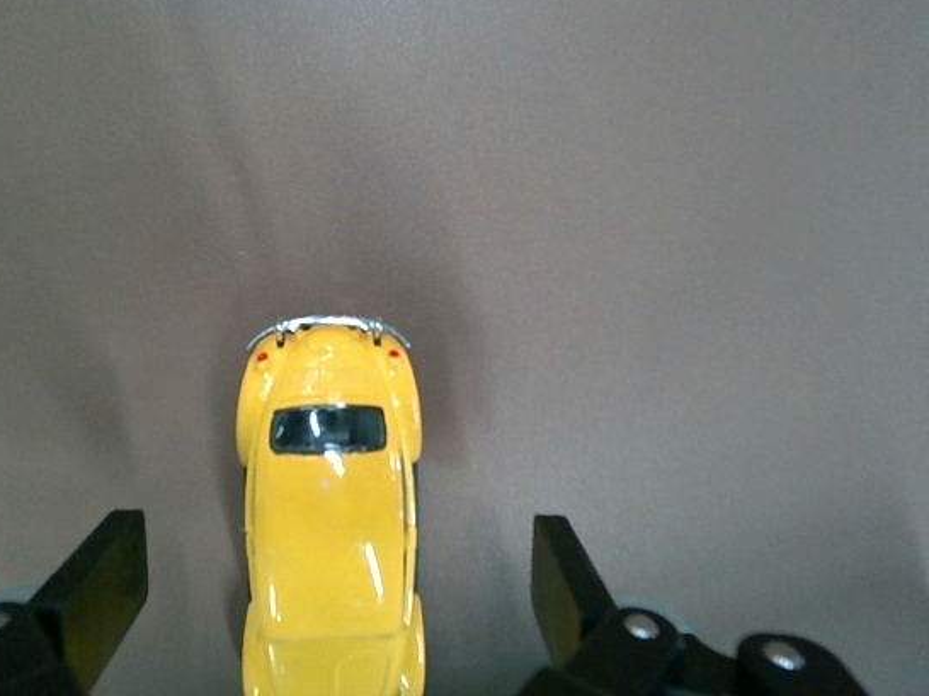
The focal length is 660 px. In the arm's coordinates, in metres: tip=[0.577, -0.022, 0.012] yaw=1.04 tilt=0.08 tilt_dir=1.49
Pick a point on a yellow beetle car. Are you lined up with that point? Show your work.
Yellow beetle car: pixel (329, 419)
Going straight down, the gripper lands at: (345, 530)
Error right in the picture ≈ -0.003 m
Error up in the picture ≈ 0.033 m
Picture right, in the arm's axes = (cos(yaw), sin(yaw)) = (cos(1.04), sin(1.04)) = (0.506, 0.862)
Picture up, in the arm's axes = (-sin(yaw), cos(yaw)) = (-0.862, 0.506)
Move = error right * picture right + error up * picture up = -0.003 * (0.506, 0.862) + 0.033 * (-0.862, 0.506) = (-0.030, 0.014) m
Target = tip + move = (0.577, -0.022) + (-0.030, 0.014) = (0.547, -0.008) m
Length of the move = sqrt((-0.030)^2 + 0.014^2) = 0.033 m
Lined up (within 0.02 m)? 0.033 >= 0.02, so no
